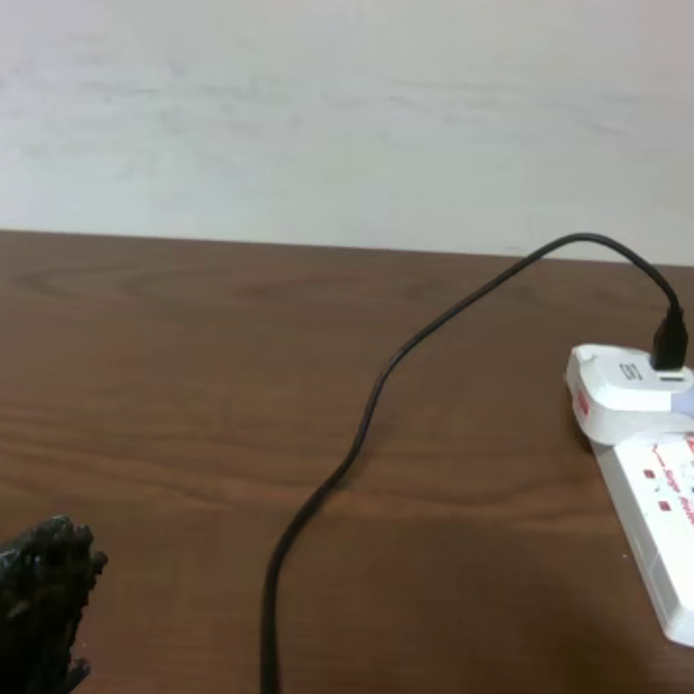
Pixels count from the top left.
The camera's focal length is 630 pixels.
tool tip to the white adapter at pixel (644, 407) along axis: 217 mm
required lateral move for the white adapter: right
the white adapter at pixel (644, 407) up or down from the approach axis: down
